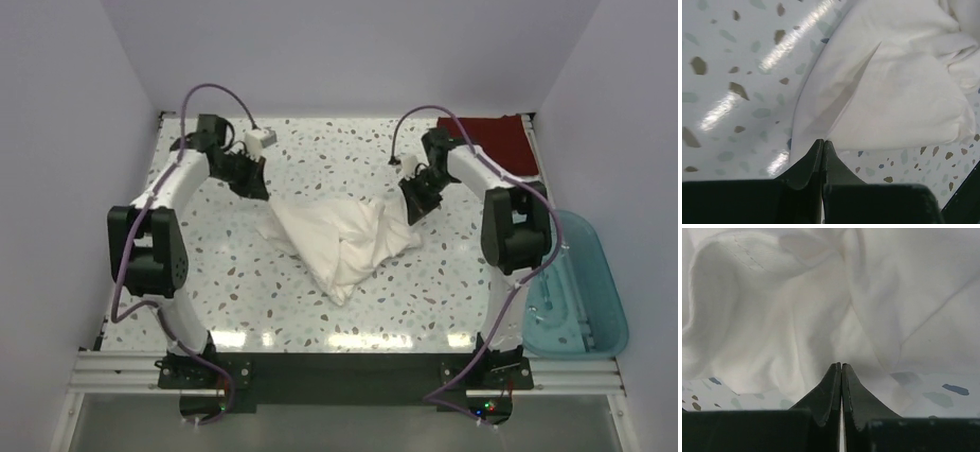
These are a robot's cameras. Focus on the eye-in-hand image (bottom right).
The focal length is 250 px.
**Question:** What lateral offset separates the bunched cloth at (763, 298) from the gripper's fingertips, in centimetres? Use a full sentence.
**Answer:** The side offset from the fingertips to the bunched cloth at (763, 298) works out to 4.2 cm left.

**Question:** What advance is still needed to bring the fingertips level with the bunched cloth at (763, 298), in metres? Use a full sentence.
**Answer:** Moving straight along its axis, the tool tip reaches the level of the bunched cloth at (763, 298) after 0.022 m.

